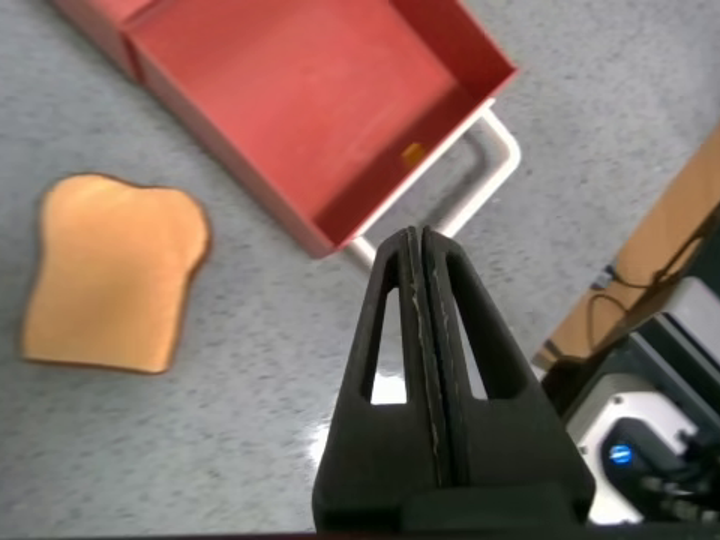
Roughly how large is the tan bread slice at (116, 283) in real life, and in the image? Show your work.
Physical size ≈ 11.0 cm
Edge pixels: (105, 366), (131, 183)
Size in pixels = sqrt((131 - 105)^2 + (366 - 183)^2) = 185 px
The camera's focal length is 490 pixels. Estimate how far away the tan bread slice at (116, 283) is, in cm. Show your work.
Depth = focal length * physical size / size in pixels = 490 * 11.0 / 185 = 29.1 cm
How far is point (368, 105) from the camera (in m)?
0.375
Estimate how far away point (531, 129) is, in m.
0.418
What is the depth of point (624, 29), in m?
0.466
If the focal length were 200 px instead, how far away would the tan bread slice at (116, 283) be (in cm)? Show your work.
Depth = focal length * physical size / size in pixels = 200 * 11.0 / 185 = 11.9 cm
